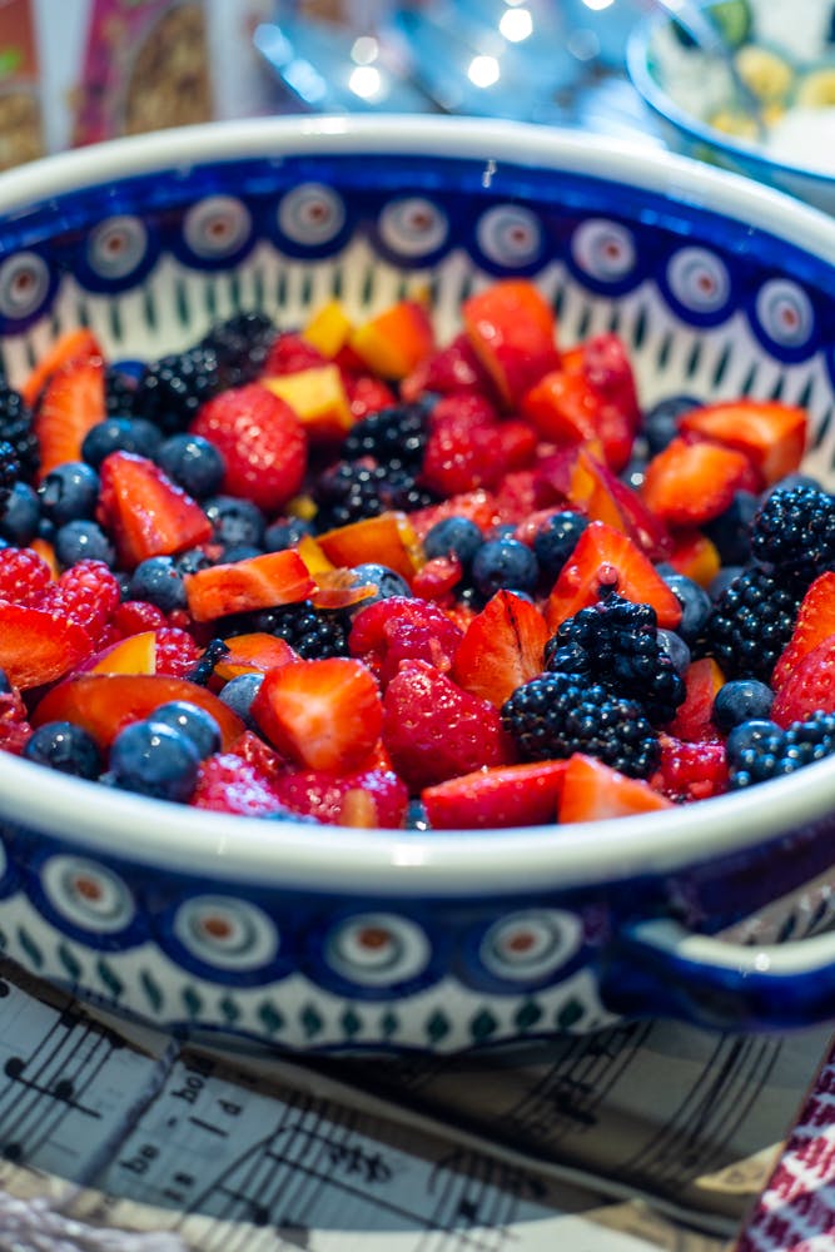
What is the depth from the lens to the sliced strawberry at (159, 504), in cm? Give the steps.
Edges: (118, 451), (174, 555)
Actual size across the line of sight ~ 2.4 cm
Size in pixels = sqrt((174 - 118)**2 + (555 - 451)**2) = 118 px
Focal length ~ 2680 px
Distance = focal length * actual size / size in pixels = 2680 * 2.4 / 118 = 54.5 cm
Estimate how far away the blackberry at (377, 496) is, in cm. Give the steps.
Edges: (314, 521), (430, 495)
Actual size across the line of sight ~ 2.5 cm
Size in pixels = sqrt((430 - 314)**2 + (521 - 495)**2) = 119 px
Distance = focal length * actual size / size in pixels = 2680 * 2.5 / 119 = 56.3 cm
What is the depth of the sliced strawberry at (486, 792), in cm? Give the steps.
Edges: (422, 805), (562, 791)
Actual size across the line of sight ~ 2.4 cm
Size in pixels = sqrt((562 - 422)**2 + (805 - 791)**2) = 141 px
Distance = focal length * actual size / size in pixels = 2680 * 2.4 / 141 = 45.6 cm
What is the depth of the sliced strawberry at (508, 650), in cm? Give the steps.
Edges: (531, 602), (476, 695)
Actual size across the line of sight ~ 2.0 cm
Size in pixels = sqrt((531 - 476)**2 + (695 - 602)**2) = 108 px
Distance = focal length * actual size / size in pixels = 2680 * 2.0 / 108 = 49.6 cm
